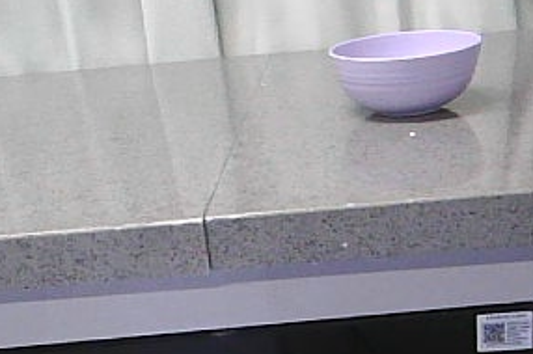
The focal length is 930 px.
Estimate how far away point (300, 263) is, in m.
0.619
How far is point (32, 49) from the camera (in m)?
1.207
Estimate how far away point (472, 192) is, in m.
0.606
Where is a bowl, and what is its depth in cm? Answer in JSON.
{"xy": [403, 73], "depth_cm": 75.8}
